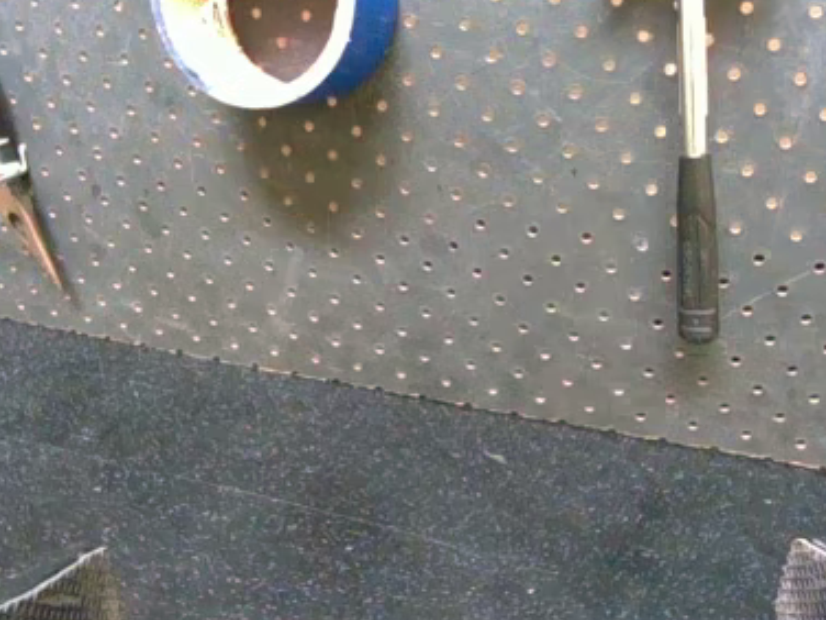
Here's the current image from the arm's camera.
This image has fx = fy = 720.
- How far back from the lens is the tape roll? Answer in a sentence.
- From where the picture was taken, the tape roll is about 35.2 centimeters away.
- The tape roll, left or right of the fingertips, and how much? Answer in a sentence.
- With respect to the gripper tips, the lateral displacement of the tape roll is 10.1 centimeters left.
